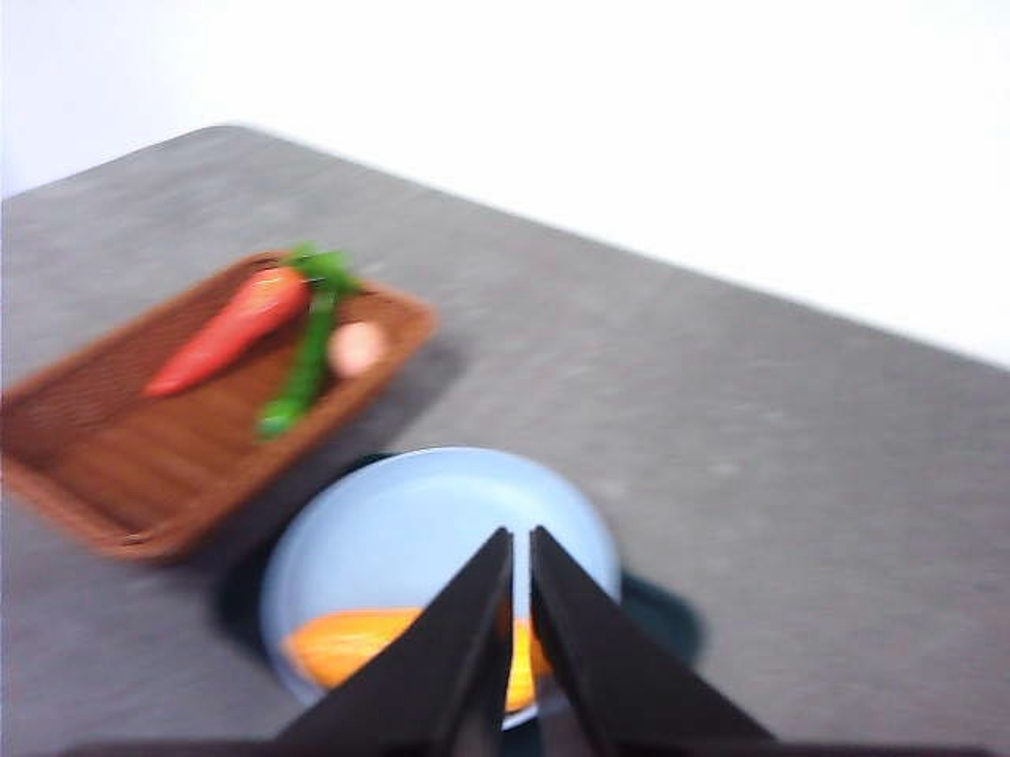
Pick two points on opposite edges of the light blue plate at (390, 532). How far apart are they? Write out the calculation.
Physical size ≈ 21.0 cm
Edges: (261, 611), (585, 500)
Size in pixels = √((585 - 261)² + (611 - 500)²) = 342 px
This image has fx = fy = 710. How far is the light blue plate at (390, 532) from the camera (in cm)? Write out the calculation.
Depth = focal length × physical size / size in pixels = 710 × 21.0 / 342 = 43.6 cm
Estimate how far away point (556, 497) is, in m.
0.478
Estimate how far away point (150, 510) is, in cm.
45.9
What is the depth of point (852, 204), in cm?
65.3
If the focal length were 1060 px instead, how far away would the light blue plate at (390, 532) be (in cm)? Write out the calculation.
Depth = focal length × physical size / size in pixels = 1060 × 21.0 / 342 = 65.1 cm
